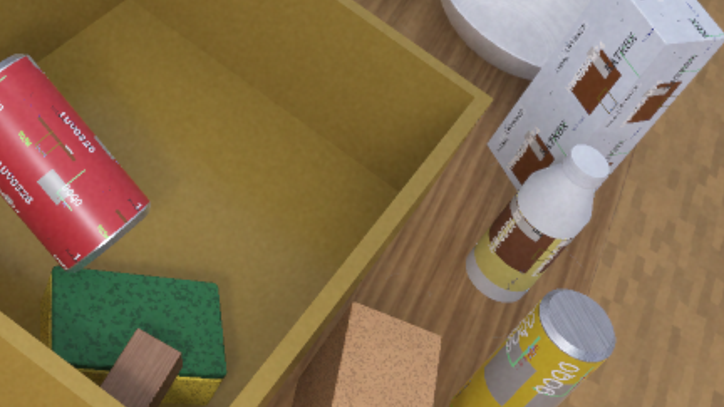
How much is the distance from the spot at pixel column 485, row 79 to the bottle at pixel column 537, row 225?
26.4 cm
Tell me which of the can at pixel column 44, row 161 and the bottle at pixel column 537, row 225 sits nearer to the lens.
the can
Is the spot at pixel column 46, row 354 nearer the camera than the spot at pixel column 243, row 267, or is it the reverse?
the spot at pixel column 46, row 354
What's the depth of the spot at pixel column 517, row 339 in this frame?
74.7 cm
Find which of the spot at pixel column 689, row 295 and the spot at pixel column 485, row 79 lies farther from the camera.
the spot at pixel column 689, row 295
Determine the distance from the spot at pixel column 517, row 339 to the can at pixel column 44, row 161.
30.9 cm
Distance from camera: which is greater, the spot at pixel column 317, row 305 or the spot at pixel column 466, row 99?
the spot at pixel column 466, row 99
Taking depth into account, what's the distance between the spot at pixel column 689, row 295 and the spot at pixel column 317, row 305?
172.1 cm
